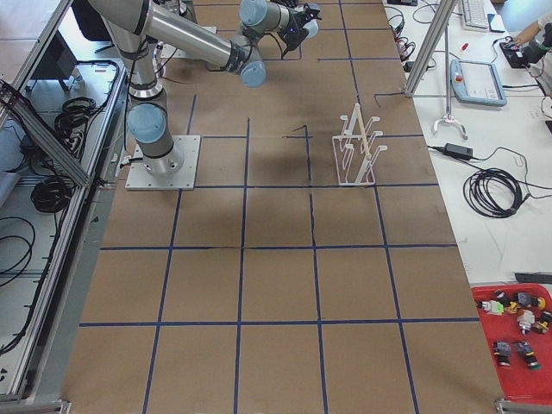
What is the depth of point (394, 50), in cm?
156.9
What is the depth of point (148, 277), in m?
1.014
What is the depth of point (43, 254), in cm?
176.3
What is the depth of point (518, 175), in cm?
128.3
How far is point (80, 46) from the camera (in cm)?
284.6
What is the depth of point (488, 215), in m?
1.193
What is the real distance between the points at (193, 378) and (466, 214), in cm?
108.8
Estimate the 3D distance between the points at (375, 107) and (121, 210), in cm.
110.1
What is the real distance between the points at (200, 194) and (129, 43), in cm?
51.6
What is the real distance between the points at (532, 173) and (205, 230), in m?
1.306
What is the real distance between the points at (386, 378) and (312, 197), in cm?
59.5
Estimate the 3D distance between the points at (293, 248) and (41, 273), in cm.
146.8
